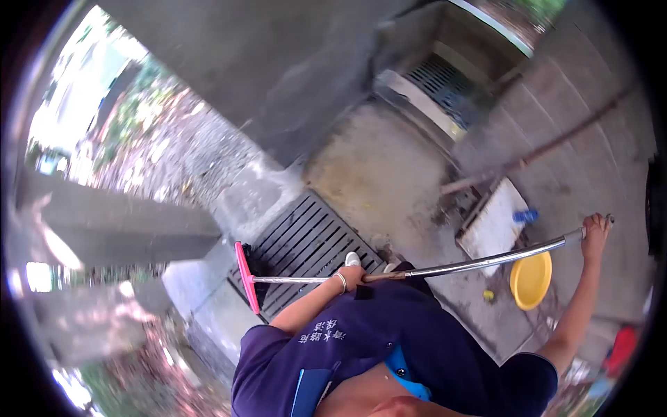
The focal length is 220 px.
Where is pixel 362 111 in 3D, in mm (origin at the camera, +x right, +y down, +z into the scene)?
(191, -705, 1443)

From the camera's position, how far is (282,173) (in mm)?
1506

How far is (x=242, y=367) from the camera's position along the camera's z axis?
0.720 ft

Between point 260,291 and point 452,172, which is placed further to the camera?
point 452,172

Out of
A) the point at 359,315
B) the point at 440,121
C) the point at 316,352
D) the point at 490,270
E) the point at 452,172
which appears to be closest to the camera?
the point at 316,352

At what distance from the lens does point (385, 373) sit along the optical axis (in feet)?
0.615

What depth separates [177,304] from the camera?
56.19 inches

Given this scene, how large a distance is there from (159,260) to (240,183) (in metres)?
0.958

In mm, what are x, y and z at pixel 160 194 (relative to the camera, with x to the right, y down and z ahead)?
(-1976, -160, 1805)

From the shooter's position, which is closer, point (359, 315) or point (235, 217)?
point (359, 315)

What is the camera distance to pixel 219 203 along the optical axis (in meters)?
1.516

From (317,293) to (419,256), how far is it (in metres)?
1.037

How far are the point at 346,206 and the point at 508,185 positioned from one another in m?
1.011

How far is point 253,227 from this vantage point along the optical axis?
1444 millimetres

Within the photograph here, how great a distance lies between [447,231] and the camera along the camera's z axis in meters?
1.319

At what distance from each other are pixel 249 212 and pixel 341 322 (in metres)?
1.367

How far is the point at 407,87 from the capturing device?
117.5cm

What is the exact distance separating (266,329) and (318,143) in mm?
1181

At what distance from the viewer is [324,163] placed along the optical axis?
1452 mm

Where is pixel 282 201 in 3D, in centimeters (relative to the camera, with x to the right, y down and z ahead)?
(-37.8, -4.7, 146.6)

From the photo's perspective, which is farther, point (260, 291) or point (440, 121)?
point (440, 121)

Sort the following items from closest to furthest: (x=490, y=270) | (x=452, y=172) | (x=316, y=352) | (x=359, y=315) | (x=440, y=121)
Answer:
(x=316, y=352) < (x=359, y=315) < (x=490, y=270) < (x=440, y=121) < (x=452, y=172)

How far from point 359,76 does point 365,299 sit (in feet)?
4.265
